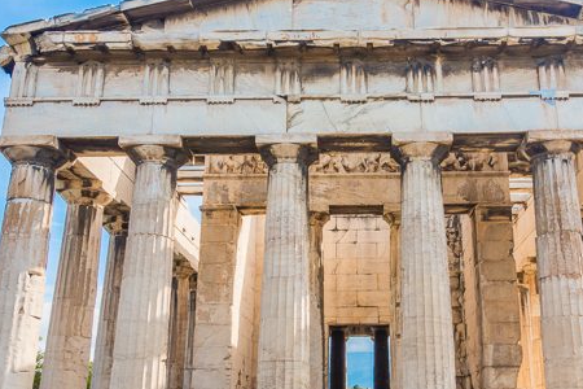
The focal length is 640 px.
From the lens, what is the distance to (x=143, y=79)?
17.9 metres

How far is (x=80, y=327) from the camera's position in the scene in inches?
772

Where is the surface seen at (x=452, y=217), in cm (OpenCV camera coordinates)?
(643, 90, 2516)

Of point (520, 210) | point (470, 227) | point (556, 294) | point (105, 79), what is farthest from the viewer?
point (520, 210)

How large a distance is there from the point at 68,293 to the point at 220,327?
4.63 meters

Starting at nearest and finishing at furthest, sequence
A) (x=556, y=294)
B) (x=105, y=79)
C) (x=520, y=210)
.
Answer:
(x=556, y=294), (x=105, y=79), (x=520, y=210)

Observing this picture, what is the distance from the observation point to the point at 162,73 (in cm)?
1787

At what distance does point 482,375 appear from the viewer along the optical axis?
775 inches

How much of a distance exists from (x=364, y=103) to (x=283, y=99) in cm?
217

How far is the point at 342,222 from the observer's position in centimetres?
2616

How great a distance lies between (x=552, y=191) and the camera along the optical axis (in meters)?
16.0

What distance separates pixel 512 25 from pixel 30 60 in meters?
13.0

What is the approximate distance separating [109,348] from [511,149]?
46.4 feet

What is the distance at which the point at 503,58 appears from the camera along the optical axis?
17.2m

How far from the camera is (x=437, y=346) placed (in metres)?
14.9

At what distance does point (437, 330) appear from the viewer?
49.3ft

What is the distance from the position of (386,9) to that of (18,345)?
12.7 metres

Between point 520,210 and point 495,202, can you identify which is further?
point 520,210

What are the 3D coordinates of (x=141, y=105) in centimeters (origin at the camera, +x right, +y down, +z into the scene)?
(-391, -232, 1760)

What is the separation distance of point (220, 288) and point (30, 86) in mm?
7939

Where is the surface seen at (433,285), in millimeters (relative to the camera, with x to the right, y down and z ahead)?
(3472, 2234, 15405)

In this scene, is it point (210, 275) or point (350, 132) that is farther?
point (210, 275)
